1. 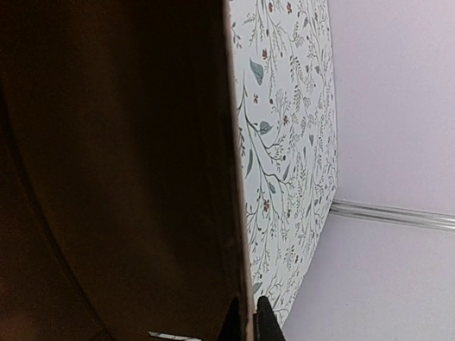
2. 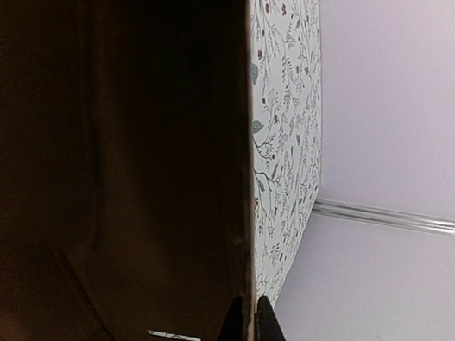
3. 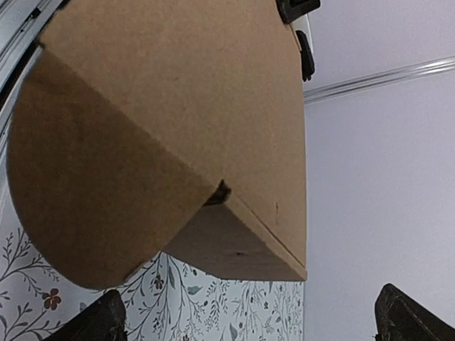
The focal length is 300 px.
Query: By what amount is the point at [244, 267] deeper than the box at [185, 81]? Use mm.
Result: Relative to the box at [185, 81], the point at [244, 267] is further back by 55 millimeters.
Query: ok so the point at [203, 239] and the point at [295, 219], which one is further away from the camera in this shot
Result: Comparing the point at [295, 219] and the point at [203, 239], the more distant object is the point at [295, 219].
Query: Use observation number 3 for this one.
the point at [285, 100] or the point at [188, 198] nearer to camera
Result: Of the two, the point at [285, 100] and the point at [188, 198], the one nearest the camera is the point at [188, 198].
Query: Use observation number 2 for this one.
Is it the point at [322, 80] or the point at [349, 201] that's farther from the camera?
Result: Between the point at [322, 80] and the point at [349, 201], the one lying at greater depth is the point at [349, 201].
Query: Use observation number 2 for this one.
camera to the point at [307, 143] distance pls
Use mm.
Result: Measured from the camera, the point at [307, 143] is 547 millimeters away.
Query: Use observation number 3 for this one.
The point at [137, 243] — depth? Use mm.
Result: Along the camera's viewing axis, the point at [137, 243] is 60 millimeters out.
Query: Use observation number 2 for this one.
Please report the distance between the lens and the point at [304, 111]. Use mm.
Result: The range from the camera to the point at [304, 111] is 491 millimeters.
